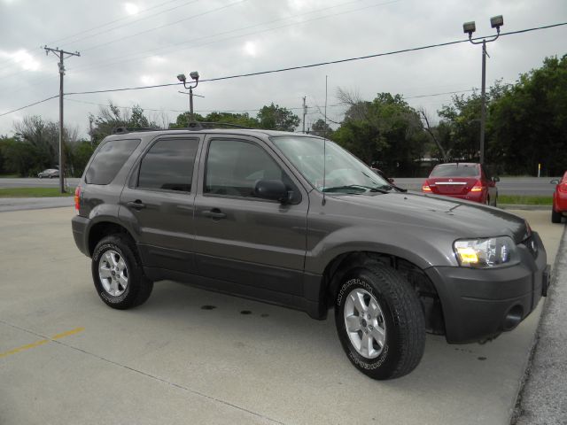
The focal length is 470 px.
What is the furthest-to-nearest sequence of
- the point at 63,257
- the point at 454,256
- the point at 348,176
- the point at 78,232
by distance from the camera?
the point at 63,257 → the point at 78,232 → the point at 348,176 → the point at 454,256

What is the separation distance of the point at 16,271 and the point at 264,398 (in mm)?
5010

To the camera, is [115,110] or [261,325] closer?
[261,325]

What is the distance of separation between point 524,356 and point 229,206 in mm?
2610

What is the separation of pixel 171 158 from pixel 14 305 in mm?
2384

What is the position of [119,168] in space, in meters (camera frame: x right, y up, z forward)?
(-1.70, 0.45, 4.82)

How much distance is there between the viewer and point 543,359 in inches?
140

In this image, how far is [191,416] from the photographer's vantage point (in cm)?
278

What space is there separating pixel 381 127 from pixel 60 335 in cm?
4777

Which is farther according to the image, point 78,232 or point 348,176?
point 78,232

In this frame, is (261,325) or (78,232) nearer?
(261,325)

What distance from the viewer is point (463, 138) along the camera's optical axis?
49.6 m

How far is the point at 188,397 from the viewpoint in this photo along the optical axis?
9.83ft

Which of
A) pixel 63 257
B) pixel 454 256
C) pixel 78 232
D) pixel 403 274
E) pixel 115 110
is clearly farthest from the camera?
pixel 115 110

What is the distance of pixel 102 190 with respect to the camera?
15.9ft

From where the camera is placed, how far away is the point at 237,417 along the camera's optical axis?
2.78 metres

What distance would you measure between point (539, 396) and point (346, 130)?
47.2m

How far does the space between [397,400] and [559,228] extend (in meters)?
8.58

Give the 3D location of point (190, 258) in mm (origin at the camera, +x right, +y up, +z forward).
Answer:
(-830, -413, 4133)

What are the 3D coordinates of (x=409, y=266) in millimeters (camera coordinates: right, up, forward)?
(915, -395, 3371)

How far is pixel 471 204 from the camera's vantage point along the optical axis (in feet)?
12.8

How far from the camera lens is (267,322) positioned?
4.39 m

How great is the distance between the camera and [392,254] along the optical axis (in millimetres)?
3074
